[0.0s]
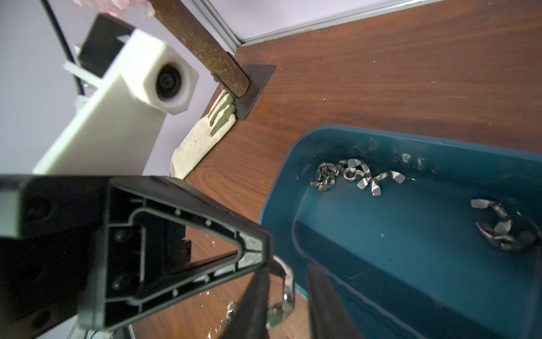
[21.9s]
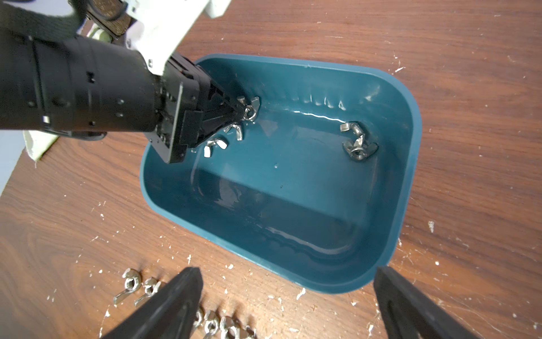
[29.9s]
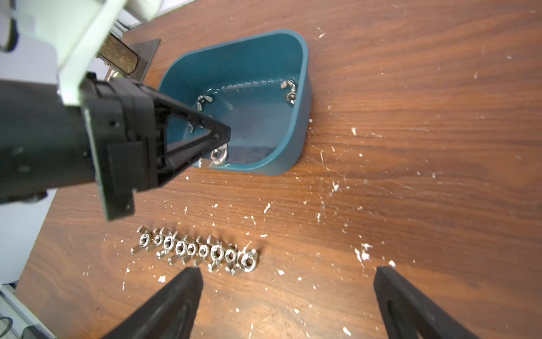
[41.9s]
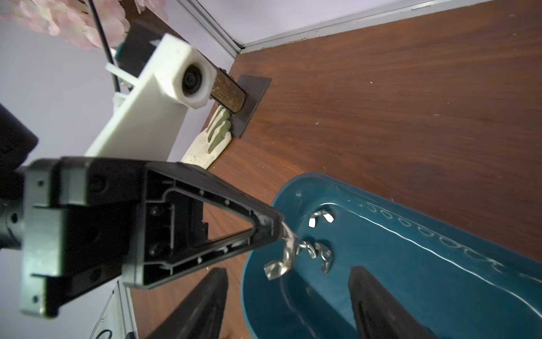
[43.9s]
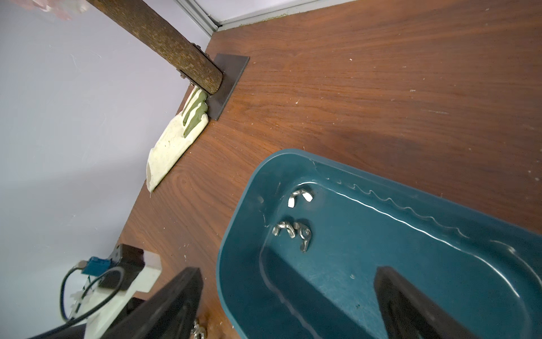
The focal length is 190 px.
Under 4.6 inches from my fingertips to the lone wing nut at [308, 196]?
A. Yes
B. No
B. No
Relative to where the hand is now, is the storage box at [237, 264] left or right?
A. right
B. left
B. left
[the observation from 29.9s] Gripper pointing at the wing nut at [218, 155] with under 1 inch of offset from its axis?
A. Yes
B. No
B. No
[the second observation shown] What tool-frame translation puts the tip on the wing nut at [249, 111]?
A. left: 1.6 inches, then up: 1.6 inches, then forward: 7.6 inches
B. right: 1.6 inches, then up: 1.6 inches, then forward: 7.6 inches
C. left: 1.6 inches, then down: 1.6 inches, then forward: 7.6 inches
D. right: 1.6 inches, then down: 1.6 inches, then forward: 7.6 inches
A. left: 1.6 inches, then up: 1.6 inches, then forward: 7.6 inches
